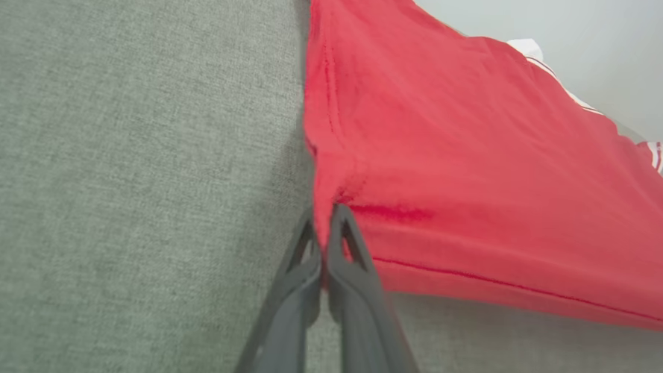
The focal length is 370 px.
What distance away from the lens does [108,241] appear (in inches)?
4.66

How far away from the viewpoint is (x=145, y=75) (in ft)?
0.524

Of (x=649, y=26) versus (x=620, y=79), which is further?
(x=620, y=79)

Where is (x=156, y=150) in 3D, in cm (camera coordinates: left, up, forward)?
(6.9, 1.4, 14.3)

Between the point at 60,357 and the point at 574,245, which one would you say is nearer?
the point at 60,357

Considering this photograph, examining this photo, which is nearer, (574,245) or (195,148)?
(195,148)

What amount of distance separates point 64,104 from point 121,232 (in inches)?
2.29

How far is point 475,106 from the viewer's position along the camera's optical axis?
11.19 inches

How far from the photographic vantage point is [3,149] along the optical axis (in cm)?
11.8

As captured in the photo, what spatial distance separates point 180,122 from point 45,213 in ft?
0.202

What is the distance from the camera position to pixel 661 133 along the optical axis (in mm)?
841

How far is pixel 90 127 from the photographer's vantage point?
136 millimetres

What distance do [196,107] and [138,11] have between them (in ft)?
0.214

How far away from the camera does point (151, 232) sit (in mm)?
126

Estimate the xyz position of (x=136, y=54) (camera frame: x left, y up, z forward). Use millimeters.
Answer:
(88, 60, 164)

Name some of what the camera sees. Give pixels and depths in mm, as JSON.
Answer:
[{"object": "garment", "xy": [476, 160], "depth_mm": 238}]

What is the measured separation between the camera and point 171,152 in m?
0.146

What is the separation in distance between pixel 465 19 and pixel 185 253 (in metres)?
0.645
